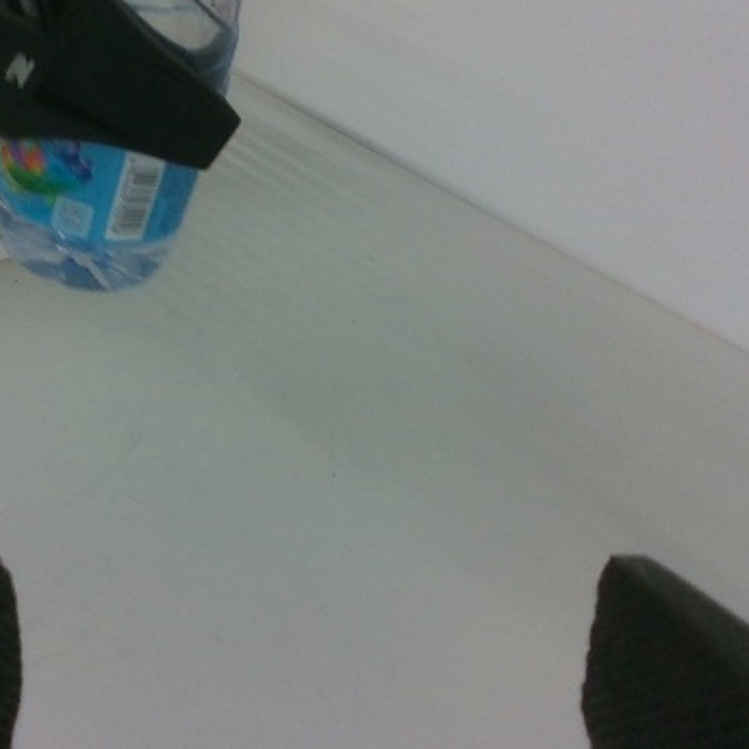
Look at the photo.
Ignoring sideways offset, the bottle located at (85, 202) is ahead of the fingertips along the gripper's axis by 19.4 centimetres.
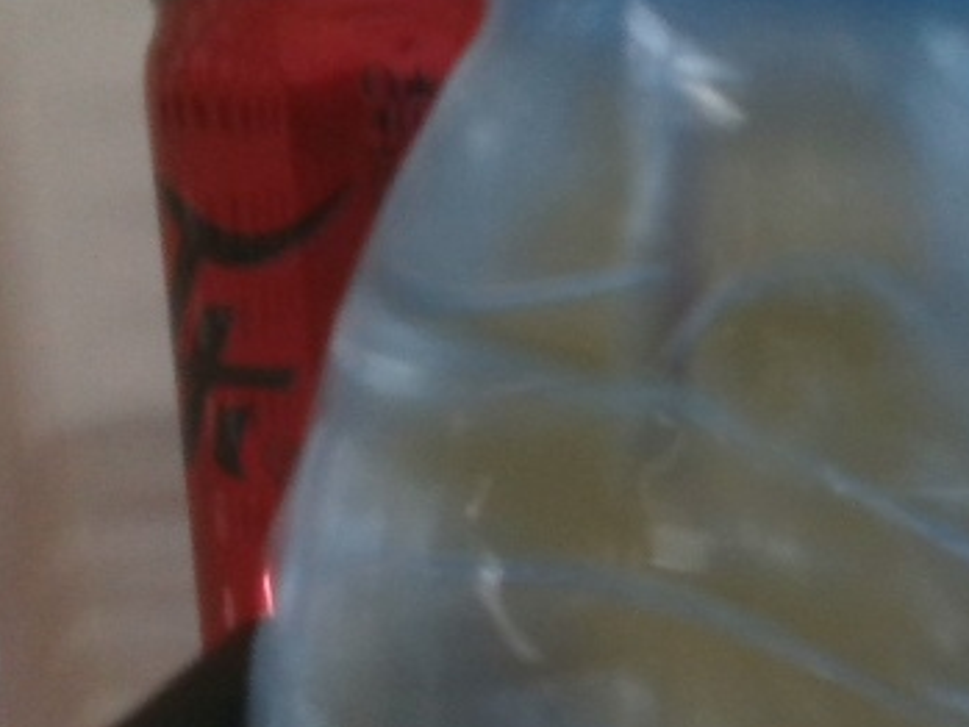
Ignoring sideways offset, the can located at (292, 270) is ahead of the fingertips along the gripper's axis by 6.2 centimetres.
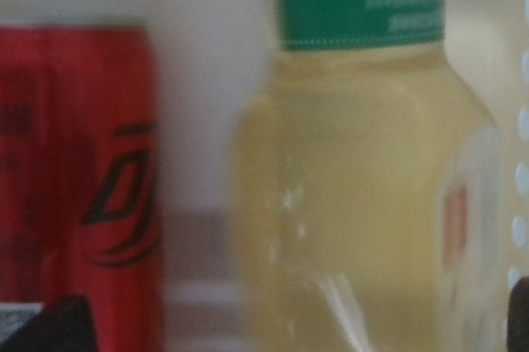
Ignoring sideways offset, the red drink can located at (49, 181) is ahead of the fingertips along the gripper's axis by 6.9 centimetres.
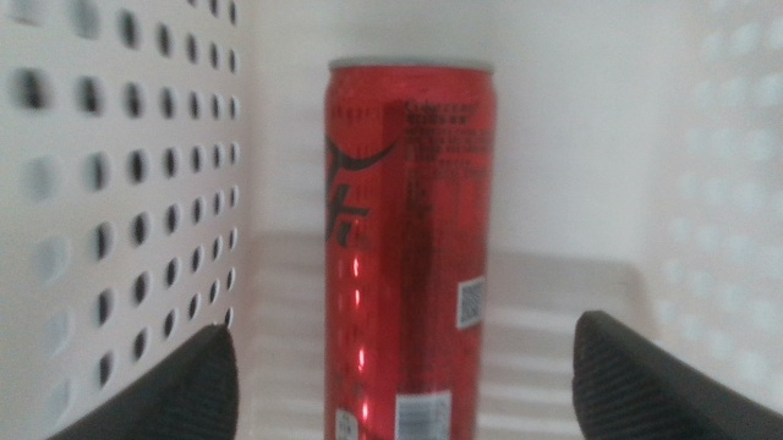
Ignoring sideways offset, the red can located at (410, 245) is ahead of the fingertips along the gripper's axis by 5.5 centimetres.
